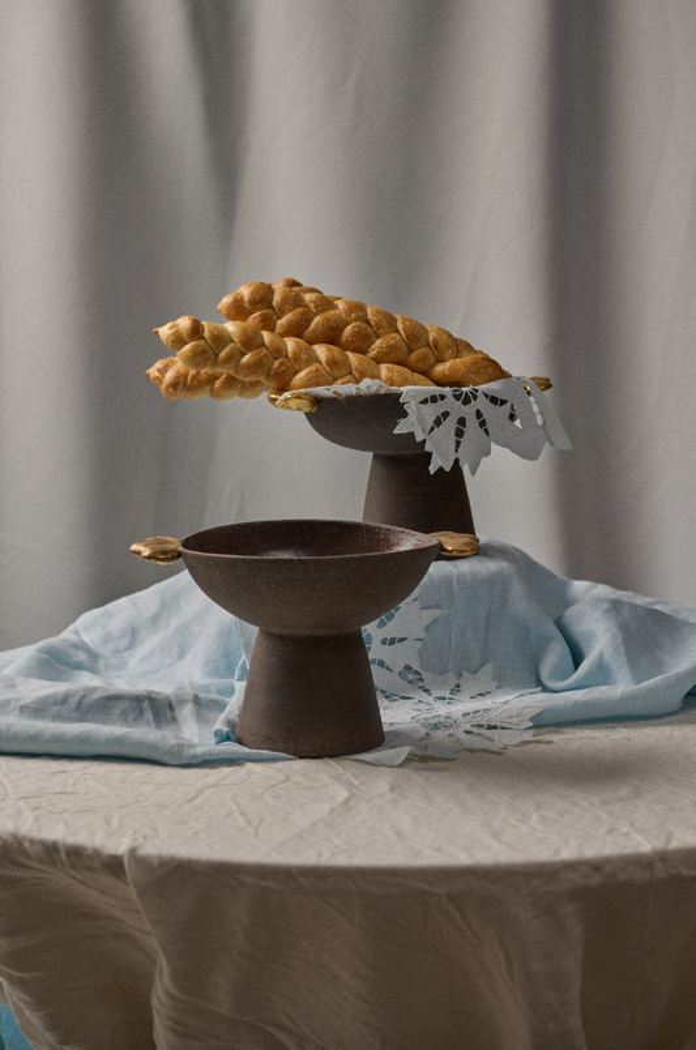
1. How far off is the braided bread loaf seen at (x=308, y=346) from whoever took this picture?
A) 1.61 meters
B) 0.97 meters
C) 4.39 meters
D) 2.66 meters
A) 1.61 meters
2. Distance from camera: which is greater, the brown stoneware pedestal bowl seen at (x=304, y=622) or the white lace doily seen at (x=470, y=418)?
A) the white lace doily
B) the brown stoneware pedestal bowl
A) the white lace doily
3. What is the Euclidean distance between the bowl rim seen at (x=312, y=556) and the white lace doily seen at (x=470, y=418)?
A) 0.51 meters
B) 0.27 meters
B) 0.27 meters
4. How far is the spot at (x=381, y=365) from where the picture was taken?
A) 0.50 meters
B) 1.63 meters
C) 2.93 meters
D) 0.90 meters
B) 1.63 meters
